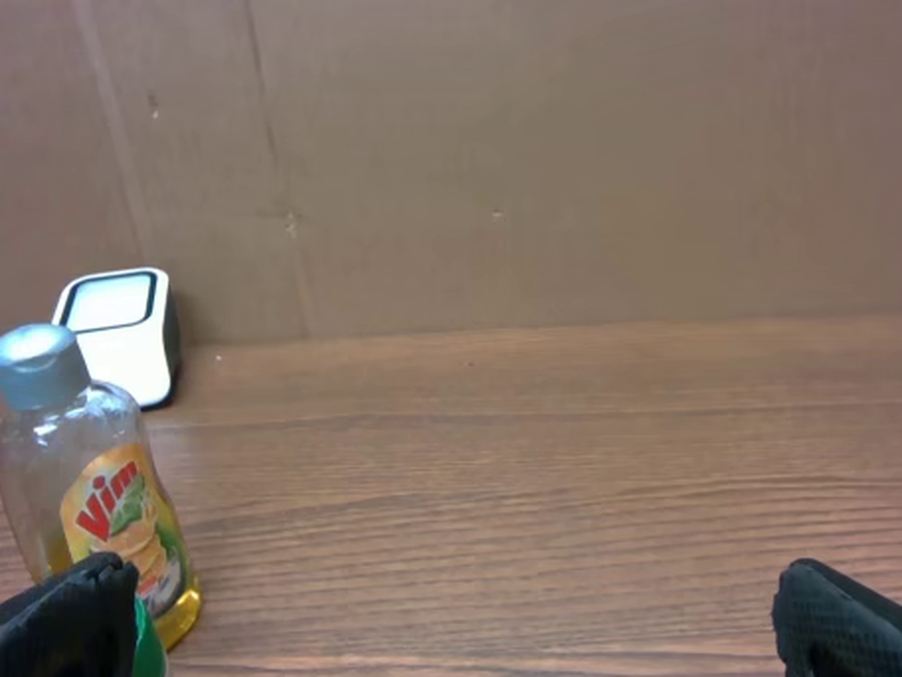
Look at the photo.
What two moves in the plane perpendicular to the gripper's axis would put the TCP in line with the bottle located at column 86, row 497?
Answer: left by 15.9 centimeters / down by 9.2 centimeters
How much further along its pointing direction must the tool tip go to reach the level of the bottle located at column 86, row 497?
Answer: 14.2 centimeters
